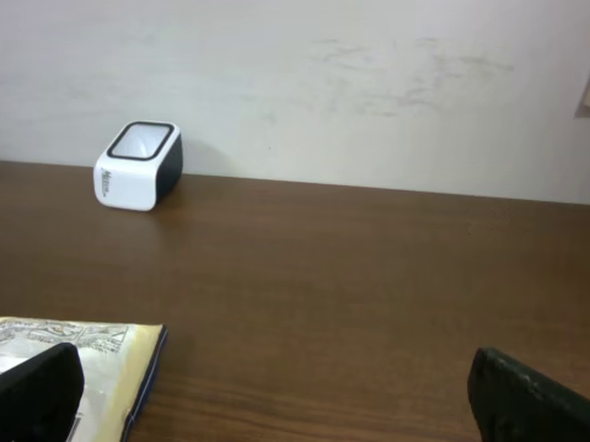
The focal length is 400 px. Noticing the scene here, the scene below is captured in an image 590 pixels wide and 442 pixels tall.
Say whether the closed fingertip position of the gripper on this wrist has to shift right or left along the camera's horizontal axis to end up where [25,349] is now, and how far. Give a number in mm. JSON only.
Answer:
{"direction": "left", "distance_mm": 174}

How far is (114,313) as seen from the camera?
0.351 metres

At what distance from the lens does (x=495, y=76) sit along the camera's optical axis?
1.784ft

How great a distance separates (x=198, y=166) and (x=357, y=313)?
384 mm

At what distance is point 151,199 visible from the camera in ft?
1.686

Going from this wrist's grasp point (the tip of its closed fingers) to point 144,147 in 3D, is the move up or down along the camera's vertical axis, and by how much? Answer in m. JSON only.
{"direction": "up", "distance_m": 0.134}

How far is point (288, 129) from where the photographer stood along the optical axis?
0.599 m

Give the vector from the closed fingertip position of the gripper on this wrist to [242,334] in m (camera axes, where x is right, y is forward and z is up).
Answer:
(-0.040, 0.244, -0.063)

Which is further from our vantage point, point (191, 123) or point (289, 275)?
point (191, 123)

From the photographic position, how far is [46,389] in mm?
78

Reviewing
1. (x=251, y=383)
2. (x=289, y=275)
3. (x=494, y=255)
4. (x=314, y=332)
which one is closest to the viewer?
(x=251, y=383)

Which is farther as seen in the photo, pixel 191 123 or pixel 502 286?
pixel 191 123

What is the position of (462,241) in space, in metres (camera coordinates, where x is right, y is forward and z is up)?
(0.205, 0.500, -0.025)

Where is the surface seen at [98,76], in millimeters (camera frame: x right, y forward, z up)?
(-296, 584, 218)

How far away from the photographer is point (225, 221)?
51.2 centimetres

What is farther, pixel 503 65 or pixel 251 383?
pixel 503 65

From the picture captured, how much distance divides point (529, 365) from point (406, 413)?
0.398ft

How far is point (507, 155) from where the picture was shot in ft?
1.941

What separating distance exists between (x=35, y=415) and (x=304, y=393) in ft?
0.784

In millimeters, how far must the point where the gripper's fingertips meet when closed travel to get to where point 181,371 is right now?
236

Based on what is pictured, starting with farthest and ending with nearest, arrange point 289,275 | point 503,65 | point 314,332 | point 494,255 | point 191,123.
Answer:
1. point 191,123
2. point 503,65
3. point 494,255
4. point 289,275
5. point 314,332

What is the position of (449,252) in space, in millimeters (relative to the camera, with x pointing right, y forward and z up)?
(179, 475, -37)

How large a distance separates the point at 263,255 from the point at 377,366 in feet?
0.594

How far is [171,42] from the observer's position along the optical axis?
0.554m

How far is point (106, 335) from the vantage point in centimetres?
27.4

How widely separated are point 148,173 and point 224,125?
0.156m

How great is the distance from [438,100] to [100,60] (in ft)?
1.614
